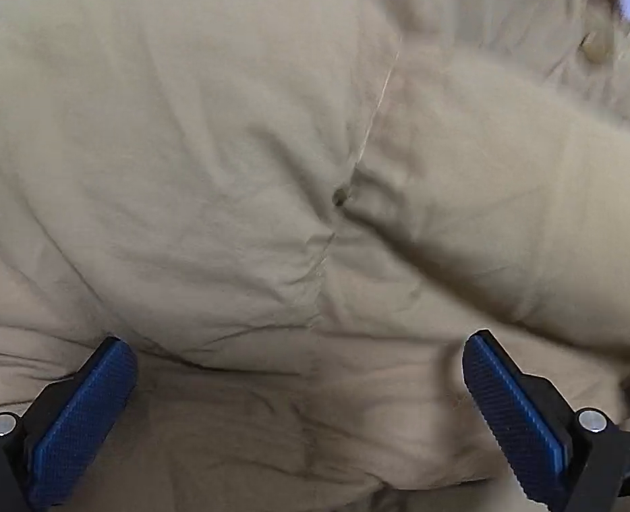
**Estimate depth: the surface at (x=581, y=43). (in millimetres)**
155 mm.

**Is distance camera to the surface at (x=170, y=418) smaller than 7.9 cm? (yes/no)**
No.

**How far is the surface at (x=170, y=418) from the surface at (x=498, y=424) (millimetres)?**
88 mm.

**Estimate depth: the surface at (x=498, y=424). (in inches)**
3.5 in.

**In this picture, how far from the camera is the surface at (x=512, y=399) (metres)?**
0.083 m.

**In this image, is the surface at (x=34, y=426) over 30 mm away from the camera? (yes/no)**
Yes.

